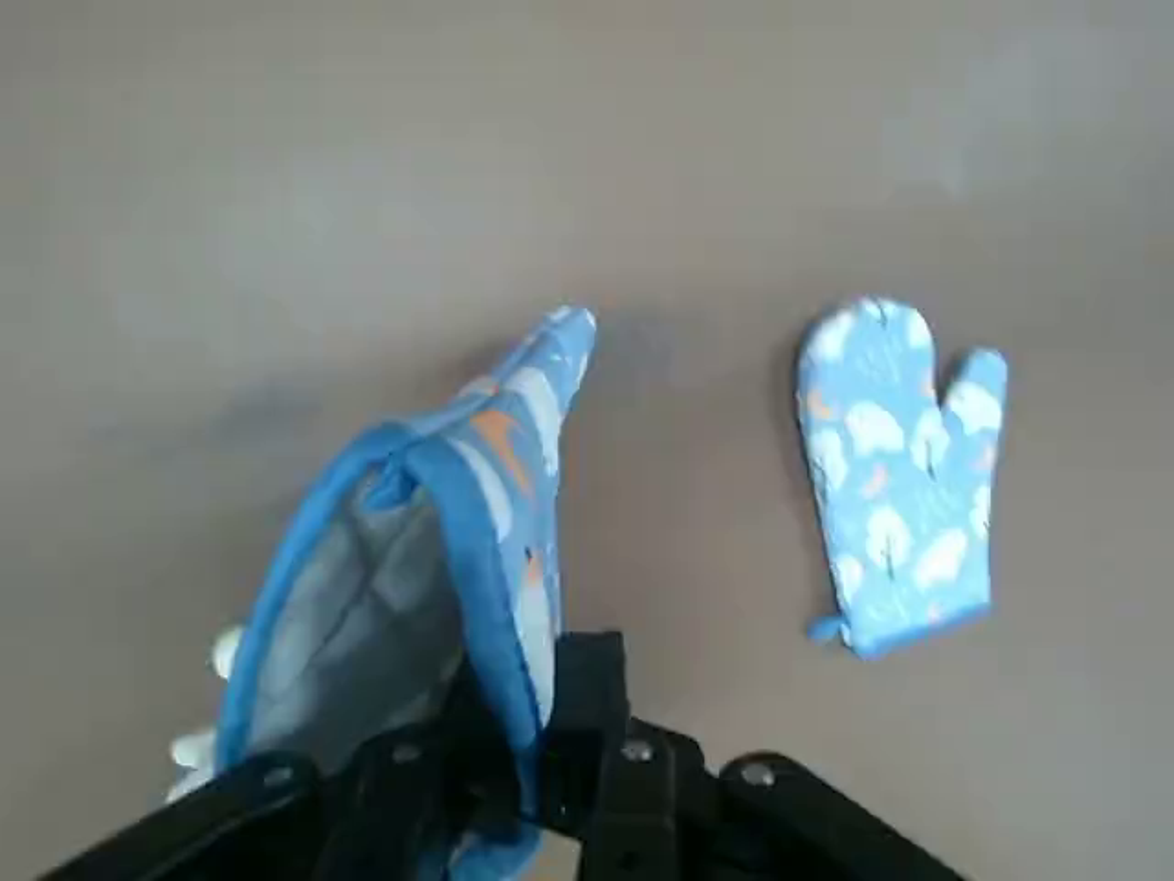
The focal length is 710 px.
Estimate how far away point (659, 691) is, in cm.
51.6
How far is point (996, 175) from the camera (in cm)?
50.3
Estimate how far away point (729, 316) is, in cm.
47.2
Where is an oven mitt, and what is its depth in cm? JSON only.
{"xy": [903, 467], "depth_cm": 51.2}
